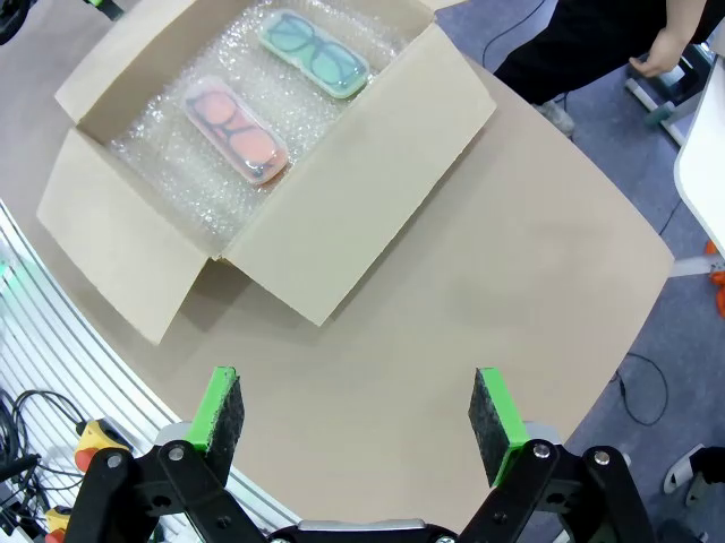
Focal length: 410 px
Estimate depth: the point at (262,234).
37.4 centimetres
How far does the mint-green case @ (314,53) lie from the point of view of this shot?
45.0 centimetres
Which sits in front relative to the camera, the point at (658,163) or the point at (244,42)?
the point at (244,42)
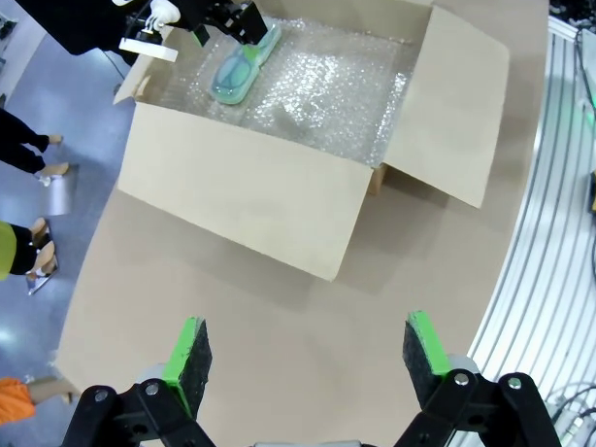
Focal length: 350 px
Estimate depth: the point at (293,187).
37.6 centimetres
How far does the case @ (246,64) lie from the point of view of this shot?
49.3 centimetres
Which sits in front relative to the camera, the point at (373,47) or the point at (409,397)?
the point at (409,397)
